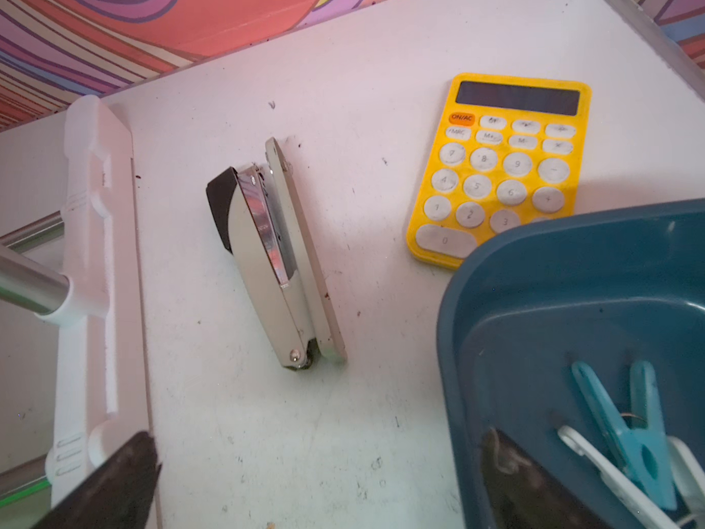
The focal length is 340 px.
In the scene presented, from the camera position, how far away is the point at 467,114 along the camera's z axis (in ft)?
0.811

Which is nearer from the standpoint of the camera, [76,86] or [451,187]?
[451,187]

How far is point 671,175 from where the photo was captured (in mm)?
230

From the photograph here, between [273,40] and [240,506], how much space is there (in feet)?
1.216

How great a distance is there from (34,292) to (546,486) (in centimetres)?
22.6

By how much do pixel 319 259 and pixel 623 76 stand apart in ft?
0.818

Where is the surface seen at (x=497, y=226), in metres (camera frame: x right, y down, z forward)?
(0.085, -0.021, 0.214)

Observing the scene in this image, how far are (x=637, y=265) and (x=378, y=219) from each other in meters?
0.136

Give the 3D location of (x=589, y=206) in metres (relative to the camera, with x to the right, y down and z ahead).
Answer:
(0.144, -0.033, 0.227)

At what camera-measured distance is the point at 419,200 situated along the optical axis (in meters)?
0.229

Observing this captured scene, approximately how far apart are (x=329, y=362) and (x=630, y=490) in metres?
0.140

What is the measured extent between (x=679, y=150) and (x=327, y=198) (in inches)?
8.77

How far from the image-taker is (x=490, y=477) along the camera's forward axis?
0.098 metres

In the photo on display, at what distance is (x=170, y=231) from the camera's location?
0.259 m

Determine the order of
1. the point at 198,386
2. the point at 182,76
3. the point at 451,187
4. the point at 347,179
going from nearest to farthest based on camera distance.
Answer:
1. the point at 198,386
2. the point at 451,187
3. the point at 347,179
4. the point at 182,76

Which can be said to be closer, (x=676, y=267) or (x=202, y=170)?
(x=676, y=267)

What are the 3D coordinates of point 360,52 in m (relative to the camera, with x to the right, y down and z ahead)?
(0.006, -0.182, 0.314)

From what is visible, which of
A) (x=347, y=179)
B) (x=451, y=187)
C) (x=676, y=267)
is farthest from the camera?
(x=347, y=179)

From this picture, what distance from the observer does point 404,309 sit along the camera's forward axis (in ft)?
0.701

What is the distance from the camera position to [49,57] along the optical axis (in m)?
0.330

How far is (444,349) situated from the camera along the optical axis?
135mm

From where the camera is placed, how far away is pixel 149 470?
8.5 centimetres

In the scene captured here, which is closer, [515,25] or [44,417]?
[44,417]
